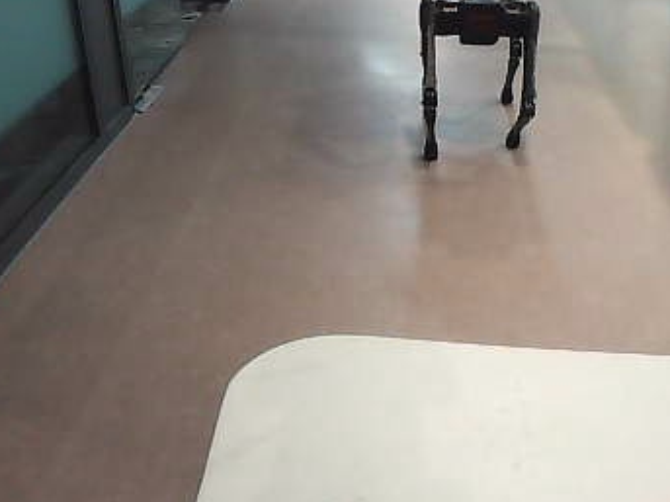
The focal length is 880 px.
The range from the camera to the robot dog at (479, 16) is 2.35 meters.
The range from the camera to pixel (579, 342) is 1.70 meters.
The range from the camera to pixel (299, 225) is 2.18 meters.
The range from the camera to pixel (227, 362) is 1.71 meters.
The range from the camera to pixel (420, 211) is 2.22 meters.
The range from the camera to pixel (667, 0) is 4.07 meters.
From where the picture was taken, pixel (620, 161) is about 2.46 meters away.
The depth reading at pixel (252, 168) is 2.48 meters.
